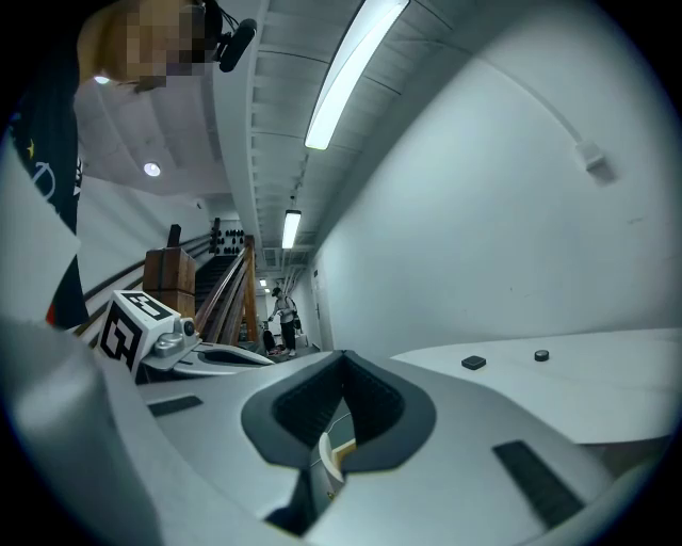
(1) What depth would a depth sensor at the camera report for the point at (477,331)? Answer in metres. Leave out the unit.
Solution: 0.65
(2) Let me know the depth of the point at (487,249). Answer in metres. Leave out the unit.
Solution: 0.61
(3) Of the point at (362,283) and the point at (334,320), which sits deeper in the scene?
Solution: point at (334,320)
(4) I'd like the distance from the camera to the point at (371,276). Answer in metres. Leave out the unit.
Solution: 1.52
